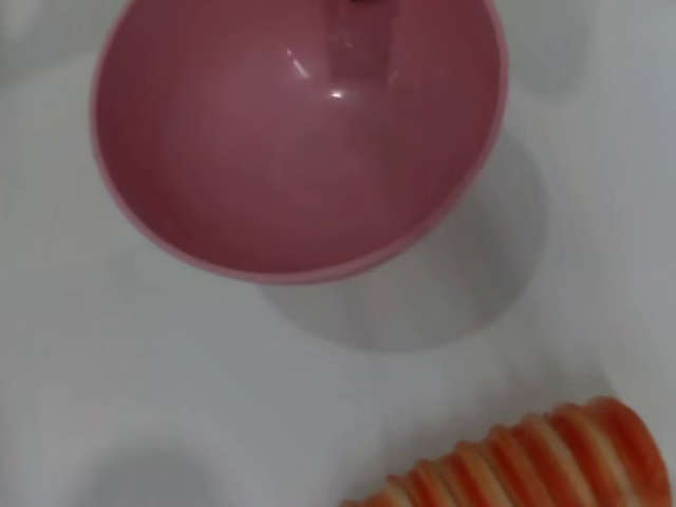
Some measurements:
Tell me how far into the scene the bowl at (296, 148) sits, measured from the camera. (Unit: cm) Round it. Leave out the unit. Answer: 31
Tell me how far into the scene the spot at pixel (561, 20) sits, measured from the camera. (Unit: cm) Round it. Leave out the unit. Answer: 38
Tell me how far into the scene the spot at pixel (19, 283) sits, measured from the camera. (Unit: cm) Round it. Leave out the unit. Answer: 32
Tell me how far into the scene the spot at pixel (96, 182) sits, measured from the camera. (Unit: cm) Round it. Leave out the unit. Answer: 34
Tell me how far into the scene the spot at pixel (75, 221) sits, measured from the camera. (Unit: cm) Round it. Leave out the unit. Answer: 33
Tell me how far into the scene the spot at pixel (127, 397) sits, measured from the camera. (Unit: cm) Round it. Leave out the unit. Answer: 30
